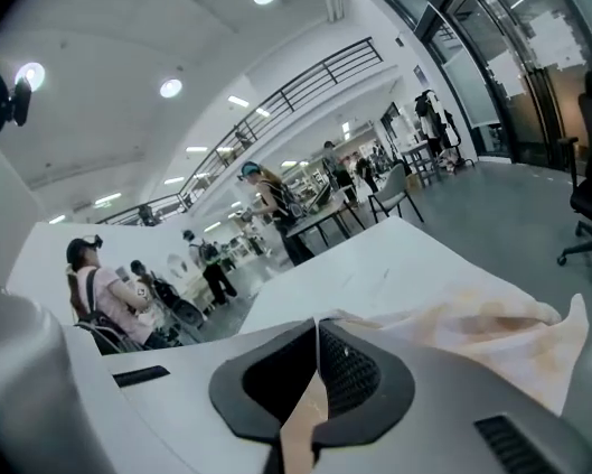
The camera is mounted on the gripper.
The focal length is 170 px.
Say which is nearer to the lens: the point at (232, 166) or the point at (313, 270). Answer in JSON.
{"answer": "point at (313, 270)"}
What distance separates the point at (421, 257) from the camera (centimeters)? Answer in JSON.
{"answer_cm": 35}
i need the depth for the point at (194, 109)
[centimeters] Answer in JSON.
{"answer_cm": 400}
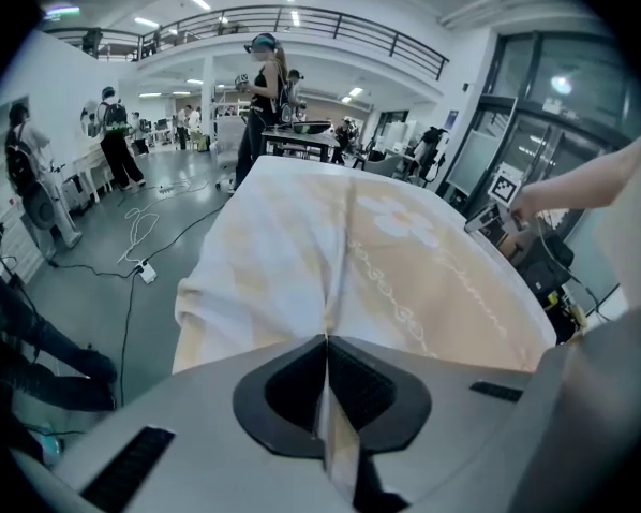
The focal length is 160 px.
What distance separates the point at (292, 192) from the camera (centimeters)? Answer in JSON.
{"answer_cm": 29}
i need the depth for the point at (456, 161)
[centimeters] Answer in JSON.
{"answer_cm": 245}
